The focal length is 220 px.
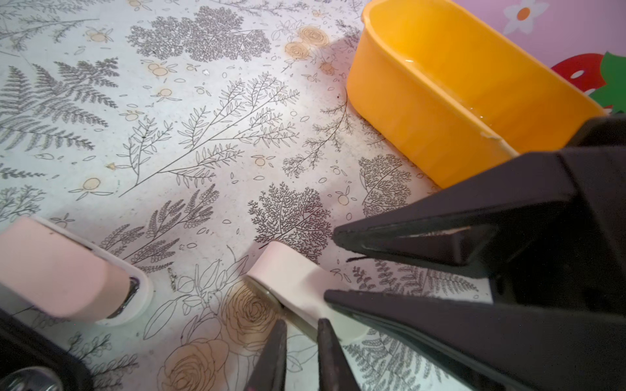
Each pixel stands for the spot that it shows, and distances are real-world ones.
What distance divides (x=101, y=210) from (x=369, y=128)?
8.75 inches

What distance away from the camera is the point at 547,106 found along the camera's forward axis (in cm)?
22.9

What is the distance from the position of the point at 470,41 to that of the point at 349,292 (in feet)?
0.994

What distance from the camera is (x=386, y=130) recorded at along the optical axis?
20.6 cm

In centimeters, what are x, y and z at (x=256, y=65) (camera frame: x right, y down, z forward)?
(-4.9, -13.2, 22.2)

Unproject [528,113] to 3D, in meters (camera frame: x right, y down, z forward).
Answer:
(0.248, -0.094, 0.241)

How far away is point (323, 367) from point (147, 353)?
0.098 metres

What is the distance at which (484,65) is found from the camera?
9.59 inches

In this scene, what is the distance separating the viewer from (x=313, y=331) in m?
0.132

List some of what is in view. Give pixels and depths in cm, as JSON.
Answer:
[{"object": "pink stapler", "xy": [67, 270], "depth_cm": 8.6}, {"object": "yellow bin", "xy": [423, 111], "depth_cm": 16.8}]

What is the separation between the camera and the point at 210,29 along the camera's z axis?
22.9 centimetres

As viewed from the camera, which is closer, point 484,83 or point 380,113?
point 380,113

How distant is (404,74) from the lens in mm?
162

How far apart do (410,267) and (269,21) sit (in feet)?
0.953

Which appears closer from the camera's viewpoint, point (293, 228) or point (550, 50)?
point (293, 228)

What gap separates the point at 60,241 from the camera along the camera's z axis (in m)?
0.092

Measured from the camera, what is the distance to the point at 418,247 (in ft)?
0.361

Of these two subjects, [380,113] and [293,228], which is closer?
[293,228]
